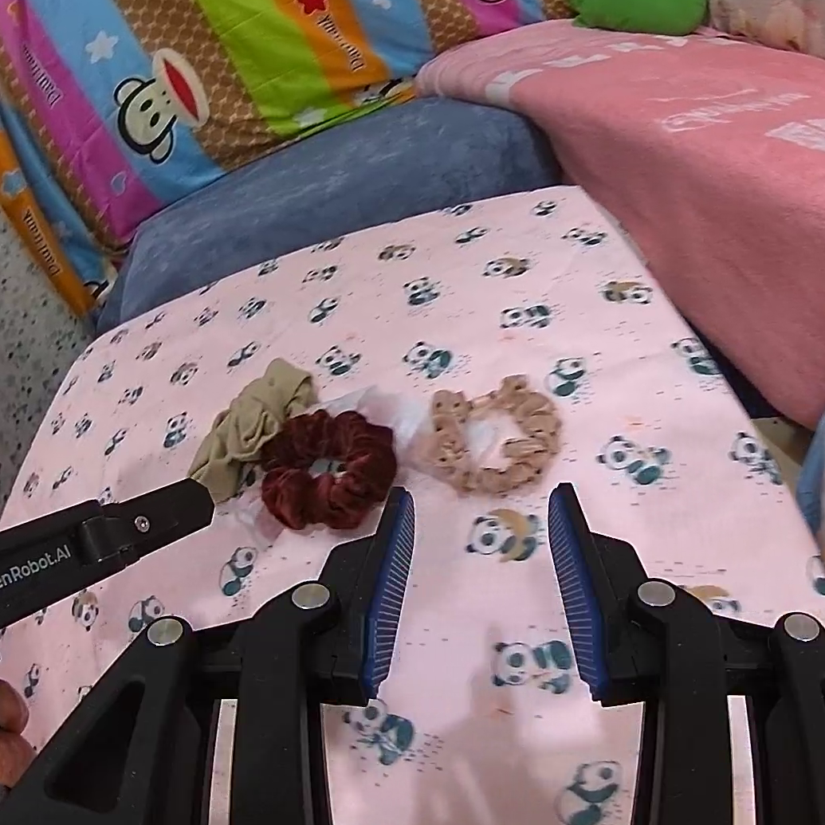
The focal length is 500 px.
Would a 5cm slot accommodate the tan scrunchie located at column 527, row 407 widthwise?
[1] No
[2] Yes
[1]
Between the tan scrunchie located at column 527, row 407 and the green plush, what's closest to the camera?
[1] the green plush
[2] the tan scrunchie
[2]
